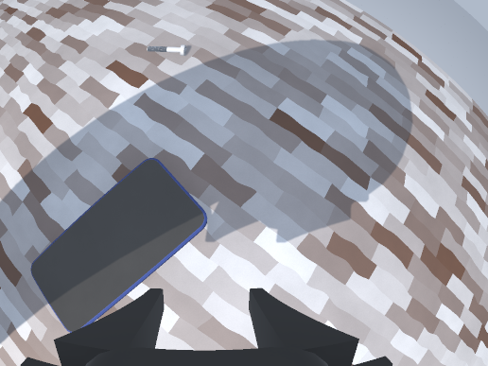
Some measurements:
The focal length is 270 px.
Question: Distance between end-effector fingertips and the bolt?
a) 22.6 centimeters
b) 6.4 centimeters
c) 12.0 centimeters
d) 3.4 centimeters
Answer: a

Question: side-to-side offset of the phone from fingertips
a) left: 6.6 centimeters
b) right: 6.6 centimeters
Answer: a

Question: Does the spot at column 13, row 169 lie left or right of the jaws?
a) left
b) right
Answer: a

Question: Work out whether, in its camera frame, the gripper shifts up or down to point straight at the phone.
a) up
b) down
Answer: a

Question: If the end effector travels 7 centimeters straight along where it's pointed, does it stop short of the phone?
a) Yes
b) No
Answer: b

